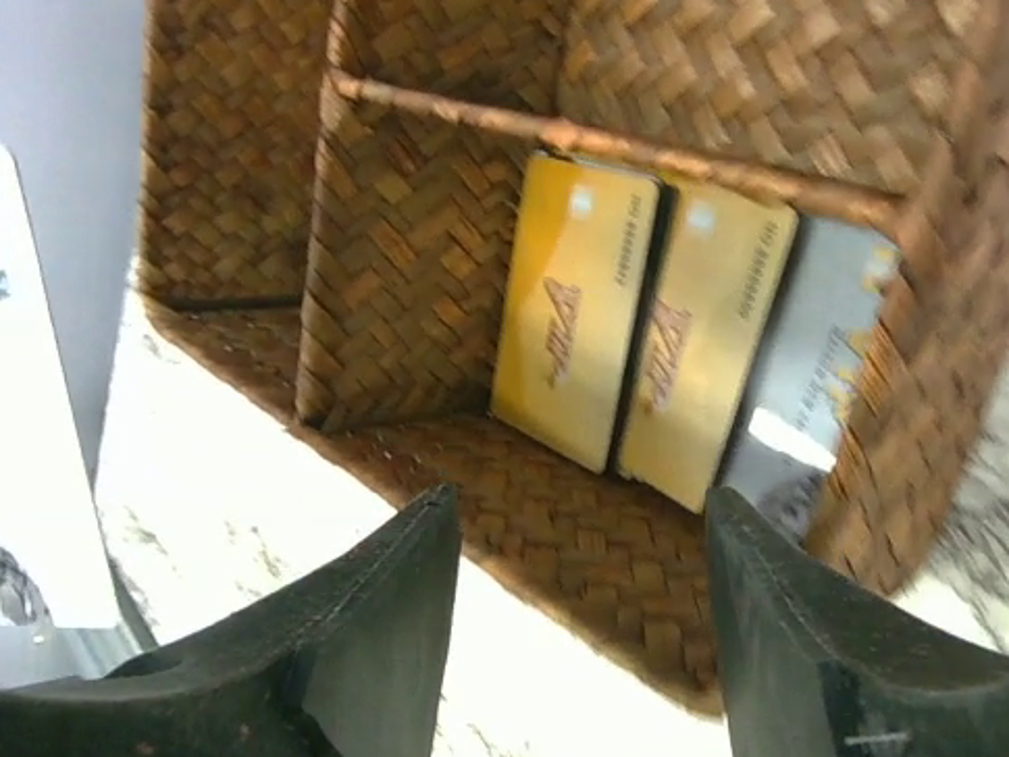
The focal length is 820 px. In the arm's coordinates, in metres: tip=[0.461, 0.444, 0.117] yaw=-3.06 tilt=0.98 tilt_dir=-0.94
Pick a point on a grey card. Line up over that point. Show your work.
Grey card: pixel (814, 362)
Spot straight below the gripper: (785, 450)
Error right in the picture: about 0.009 m
Error up in the picture: about 0.022 m
Picture right, in the arm's axes = (cos(yaw), sin(yaw)) = (cos(-3.06), sin(-3.06)) = (-0.997, -0.082)
Picture up, in the arm's axes = (-sin(yaw), cos(yaw)) = (0.082, -0.997)
Move = error right * picture right + error up * picture up = 0.009 * (-0.997, -0.082) + 0.022 * (0.082, -0.997) = (-0.007, -0.023) m
New position = tip + move = (0.461, 0.444) + (-0.007, -0.023) = (0.454, 0.421) m
Distance to move = sqrt((-0.007)^2 + (-0.023)^2) = 0.024 m
Lined up before moving (within 0.02 m)? 0.024 >= 0.02, so no
